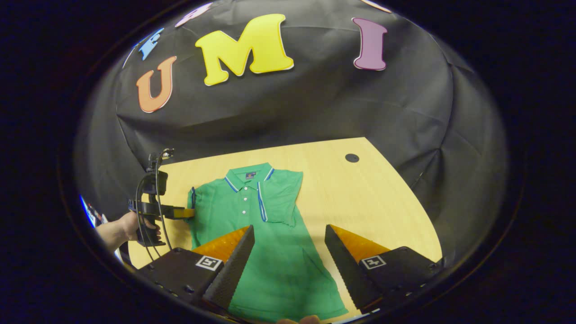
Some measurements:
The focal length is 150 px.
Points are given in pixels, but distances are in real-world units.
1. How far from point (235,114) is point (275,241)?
~52.2 cm
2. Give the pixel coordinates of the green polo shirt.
(270,234)
